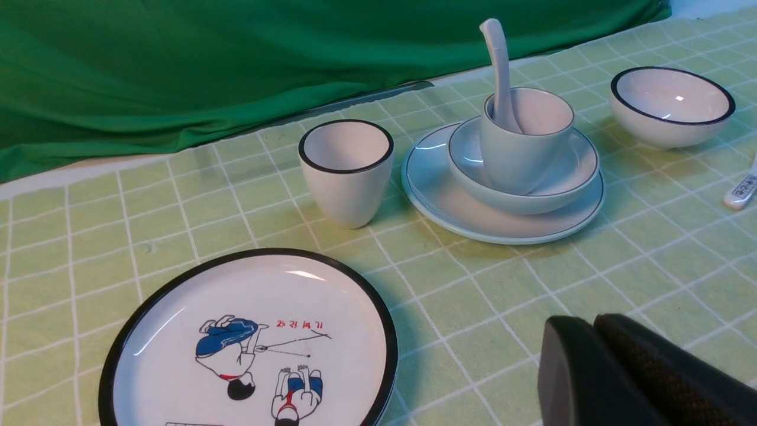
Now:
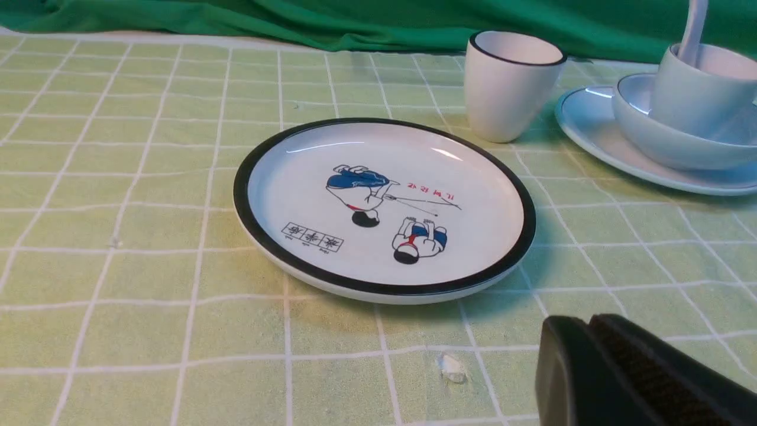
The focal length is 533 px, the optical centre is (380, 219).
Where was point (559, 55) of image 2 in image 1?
[386, 145]
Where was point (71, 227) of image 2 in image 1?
out of view
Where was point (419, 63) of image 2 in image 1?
[266, 142]
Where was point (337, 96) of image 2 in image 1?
[189, 218]
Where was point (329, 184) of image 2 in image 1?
[198, 354]
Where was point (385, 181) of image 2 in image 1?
[254, 327]
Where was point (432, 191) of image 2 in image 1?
[301, 325]
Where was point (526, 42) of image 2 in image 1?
[354, 133]
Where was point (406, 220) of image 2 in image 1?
[280, 374]
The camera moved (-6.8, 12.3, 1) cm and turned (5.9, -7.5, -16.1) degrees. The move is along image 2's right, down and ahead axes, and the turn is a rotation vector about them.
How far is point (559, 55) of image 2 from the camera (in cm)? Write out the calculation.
Same point in image 1: (386, 145)
Lens distortion: small
With the camera's turn undone = (386, 145) rotated by (-5.9, 7.5, 16.1) degrees = (468, 214)
Parallax in y = 214 − 55 = 159 px
Pixels from centre = 214 − 219 = -5 px
Depth = (focal length × move down − pixels from centre × move ahead) ÷ parallax = (533 × 12.3 − (-5) × 1) ÷ 159 = (6555.9 − (-5)) ÷ 159 = 6560.9 ÷ 159 = 41.3 cm
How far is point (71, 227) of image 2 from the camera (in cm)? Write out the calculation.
Same point in image 1: out of view, so can't triangulate
Depth by eye ≈ 30.9 cm
